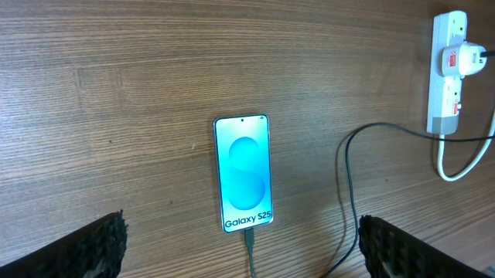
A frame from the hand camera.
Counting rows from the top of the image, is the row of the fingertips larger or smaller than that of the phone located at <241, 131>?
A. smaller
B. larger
B.
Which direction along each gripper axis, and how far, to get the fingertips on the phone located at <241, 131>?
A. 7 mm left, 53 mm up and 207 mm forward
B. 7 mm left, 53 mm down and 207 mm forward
B.
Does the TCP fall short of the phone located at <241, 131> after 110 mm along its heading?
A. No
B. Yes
B.
